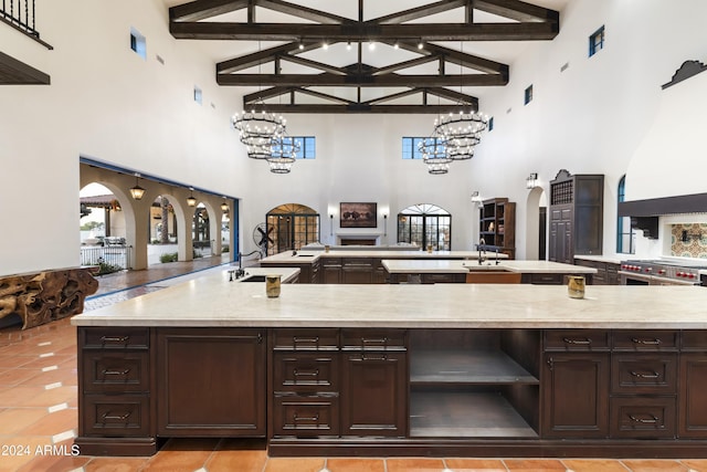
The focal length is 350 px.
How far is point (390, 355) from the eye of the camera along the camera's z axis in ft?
6.64

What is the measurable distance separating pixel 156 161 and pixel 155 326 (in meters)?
6.90

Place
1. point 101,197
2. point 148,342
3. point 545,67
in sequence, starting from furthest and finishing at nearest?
point 101,197 → point 545,67 → point 148,342

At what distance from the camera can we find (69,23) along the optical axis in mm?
5340

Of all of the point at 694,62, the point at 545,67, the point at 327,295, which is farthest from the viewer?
the point at 545,67

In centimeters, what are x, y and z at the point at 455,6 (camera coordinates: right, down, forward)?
(230, -517, 792)

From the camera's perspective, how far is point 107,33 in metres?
6.18

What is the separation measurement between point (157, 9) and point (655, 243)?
416 inches

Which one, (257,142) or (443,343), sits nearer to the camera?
(443,343)

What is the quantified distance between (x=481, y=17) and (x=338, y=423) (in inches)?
395

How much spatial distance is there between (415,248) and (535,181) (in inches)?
140

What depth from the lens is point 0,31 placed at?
13.4ft

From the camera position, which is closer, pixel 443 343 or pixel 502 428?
pixel 502 428

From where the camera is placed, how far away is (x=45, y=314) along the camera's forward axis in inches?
193

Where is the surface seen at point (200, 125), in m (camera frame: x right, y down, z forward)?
(-4.41, -3.19, 10.14)

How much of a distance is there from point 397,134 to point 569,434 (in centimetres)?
1482

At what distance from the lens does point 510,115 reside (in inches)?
446

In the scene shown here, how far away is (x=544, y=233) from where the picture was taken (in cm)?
1141

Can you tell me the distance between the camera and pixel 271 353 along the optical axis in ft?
6.68

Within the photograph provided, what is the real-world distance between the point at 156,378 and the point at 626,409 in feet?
8.92

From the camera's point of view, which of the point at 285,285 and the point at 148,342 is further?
the point at 285,285

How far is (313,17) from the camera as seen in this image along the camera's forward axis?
27.0 feet

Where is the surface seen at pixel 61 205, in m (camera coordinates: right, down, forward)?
(-4.39, -0.47, 5.29)
